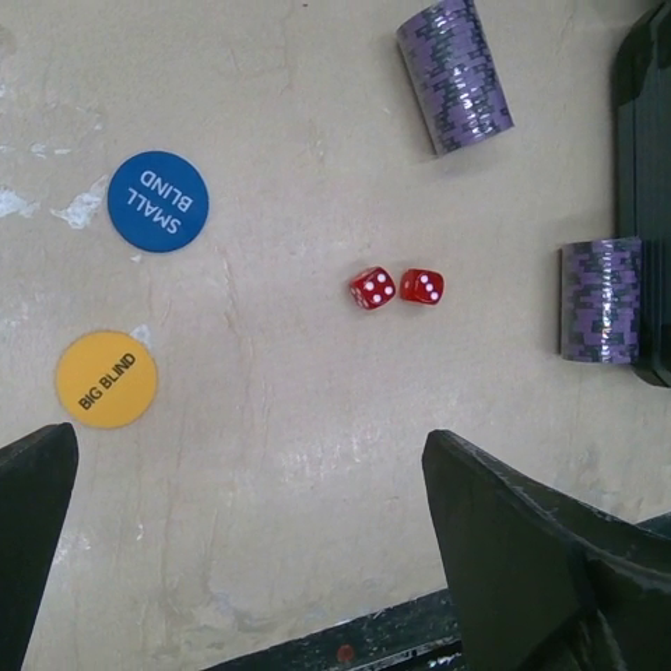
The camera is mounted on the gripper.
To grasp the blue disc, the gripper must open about 48 mm.
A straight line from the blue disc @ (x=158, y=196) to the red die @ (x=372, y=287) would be 116 mm long.
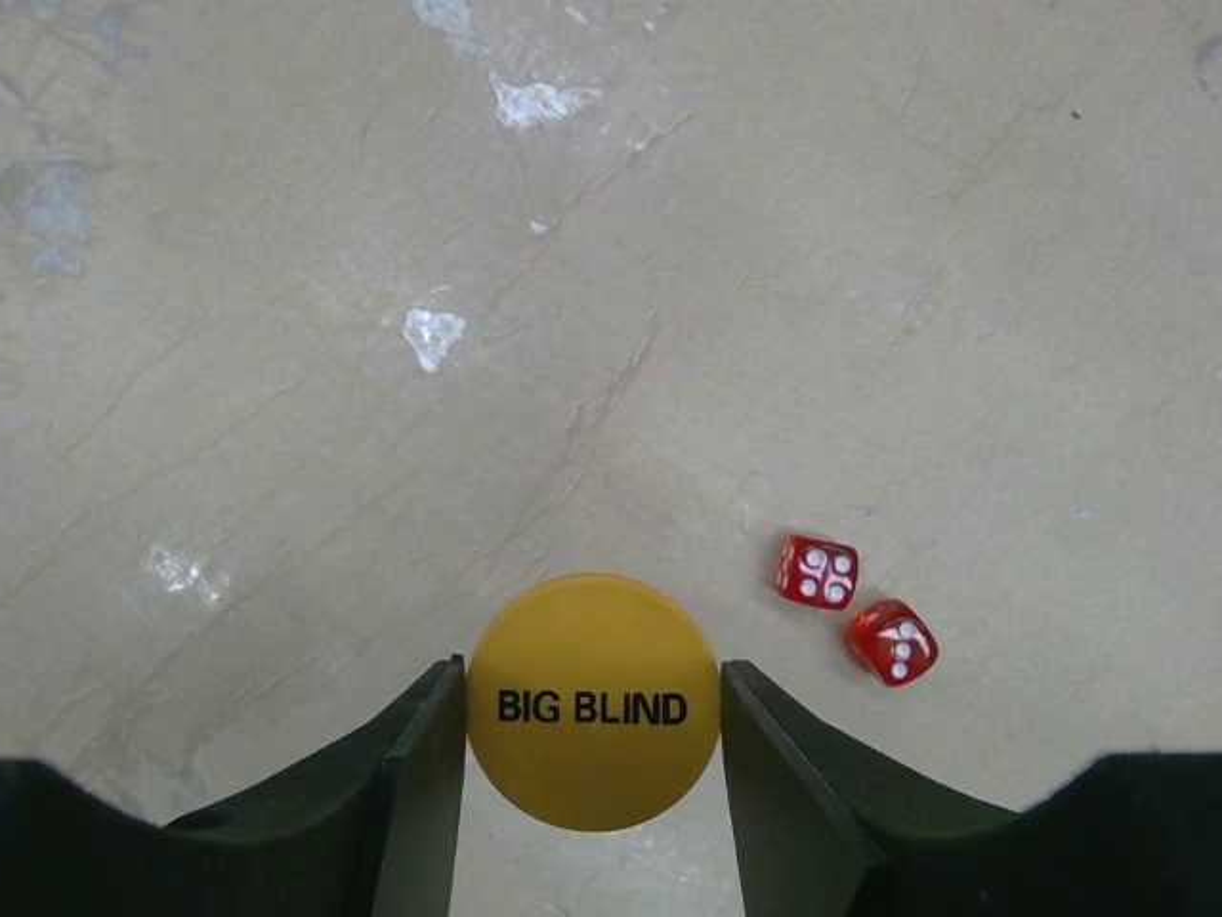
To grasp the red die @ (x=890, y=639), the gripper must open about 19 mm.
